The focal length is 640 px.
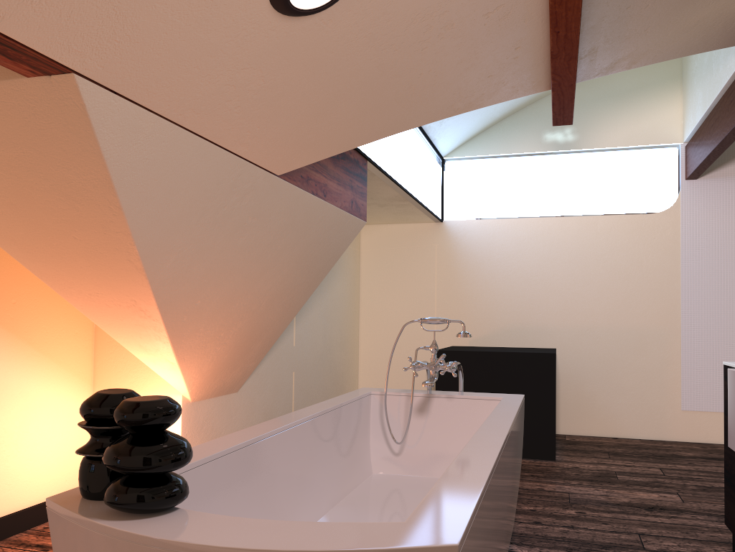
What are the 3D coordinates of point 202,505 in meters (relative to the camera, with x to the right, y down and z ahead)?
(-0.41, 0.51, 1.59)

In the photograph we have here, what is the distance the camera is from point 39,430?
121 inches

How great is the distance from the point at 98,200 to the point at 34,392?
5.27 ft

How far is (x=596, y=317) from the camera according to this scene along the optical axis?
5529 mm

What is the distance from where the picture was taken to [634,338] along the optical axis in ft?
17.8

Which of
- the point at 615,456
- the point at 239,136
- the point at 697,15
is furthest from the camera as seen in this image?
the point at 615,456

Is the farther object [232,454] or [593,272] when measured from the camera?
[593,272]

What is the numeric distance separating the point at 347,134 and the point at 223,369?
5.06ft

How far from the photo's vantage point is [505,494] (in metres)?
1.97

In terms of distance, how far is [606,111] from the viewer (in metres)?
5.61

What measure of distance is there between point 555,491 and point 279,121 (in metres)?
2.76

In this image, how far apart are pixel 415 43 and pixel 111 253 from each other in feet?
3.96

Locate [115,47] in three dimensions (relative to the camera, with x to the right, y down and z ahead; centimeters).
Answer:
(-57, -57, 143)

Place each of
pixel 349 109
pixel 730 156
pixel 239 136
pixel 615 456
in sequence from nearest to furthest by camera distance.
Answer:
pixel 239 136 → pixel 349 109 → pixel 615 456 → pixel 730 156

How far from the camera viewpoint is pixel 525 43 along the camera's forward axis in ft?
7.84

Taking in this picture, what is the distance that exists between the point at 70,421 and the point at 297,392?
1757 millimetres

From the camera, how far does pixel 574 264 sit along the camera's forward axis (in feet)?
18.4

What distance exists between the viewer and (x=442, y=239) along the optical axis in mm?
5947

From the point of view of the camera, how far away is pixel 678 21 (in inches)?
109

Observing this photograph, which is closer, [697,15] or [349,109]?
[349,109]

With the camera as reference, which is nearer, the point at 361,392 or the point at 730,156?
the point at 361,392

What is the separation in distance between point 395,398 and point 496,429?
1.02 metres

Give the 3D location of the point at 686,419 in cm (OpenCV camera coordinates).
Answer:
(267, 98, 532)
